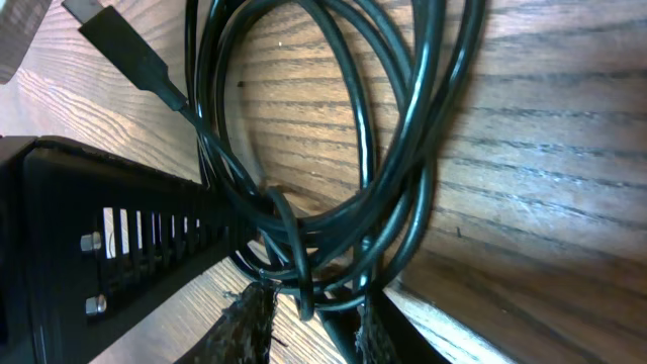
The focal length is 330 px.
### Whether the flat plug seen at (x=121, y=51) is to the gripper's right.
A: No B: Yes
A: No

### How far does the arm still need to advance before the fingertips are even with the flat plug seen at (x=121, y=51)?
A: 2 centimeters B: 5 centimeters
B: 5 centimeters

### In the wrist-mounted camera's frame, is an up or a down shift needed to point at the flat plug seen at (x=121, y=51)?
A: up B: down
A: up

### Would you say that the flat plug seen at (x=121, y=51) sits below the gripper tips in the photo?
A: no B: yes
A: no

